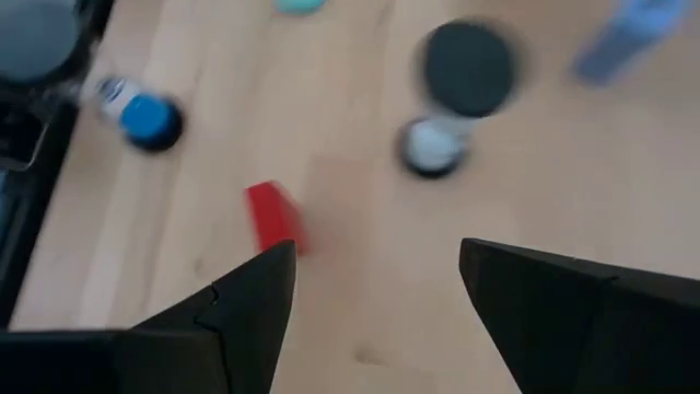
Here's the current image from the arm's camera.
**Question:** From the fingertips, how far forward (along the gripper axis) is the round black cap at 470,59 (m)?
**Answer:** 0.067m

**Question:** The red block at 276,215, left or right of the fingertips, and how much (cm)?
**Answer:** left: 4.8cm

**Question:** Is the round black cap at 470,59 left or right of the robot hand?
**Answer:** right

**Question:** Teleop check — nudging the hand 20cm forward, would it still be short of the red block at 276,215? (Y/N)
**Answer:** N

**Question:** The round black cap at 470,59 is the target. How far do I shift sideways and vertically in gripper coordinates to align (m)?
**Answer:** right: 0.042m; up: 0.057m

